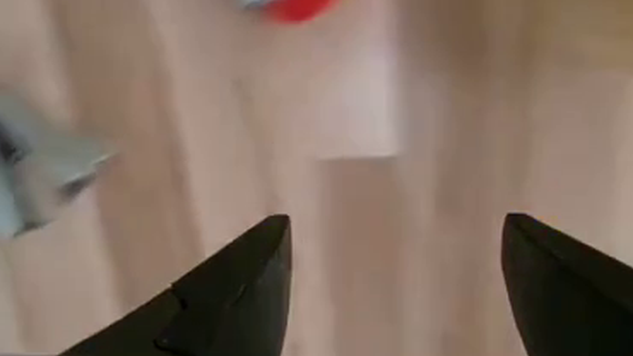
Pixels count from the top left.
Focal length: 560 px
Query: Tell me: the surface at [589, 84] or the surface at [344, 296], which is nearer the camera?
Result: surface at [589, 84]
Query: What's the z-distance of the surface at [558, 187] from the camera? Use m. A rough figure will do. Just the number.
Result: 0.22
Query: Is the surface at [231, 322] nearer to the point the photo was taken from than the surface at [233, 120]? Answer yes or no.
Result: yes
Query: Is the camera more than 0.1 meters away from the surface at [137, 72]? Answer yes or no.
Result: yes
